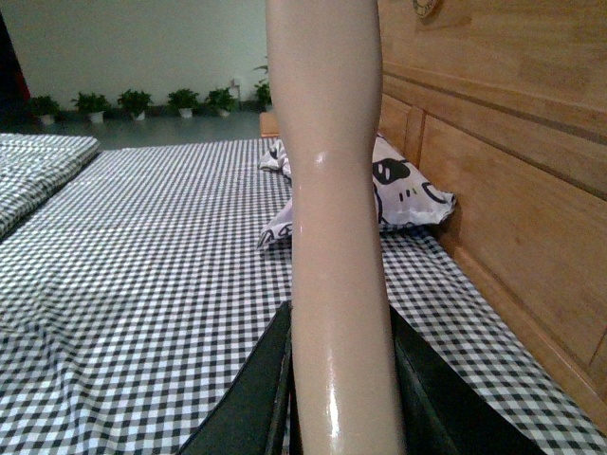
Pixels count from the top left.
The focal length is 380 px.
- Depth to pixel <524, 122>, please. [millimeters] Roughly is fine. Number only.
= 536
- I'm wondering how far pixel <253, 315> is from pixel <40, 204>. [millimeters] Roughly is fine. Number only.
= 797
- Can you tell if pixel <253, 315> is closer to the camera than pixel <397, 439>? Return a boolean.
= False
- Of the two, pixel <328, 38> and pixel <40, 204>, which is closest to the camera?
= pixel <328, 38>
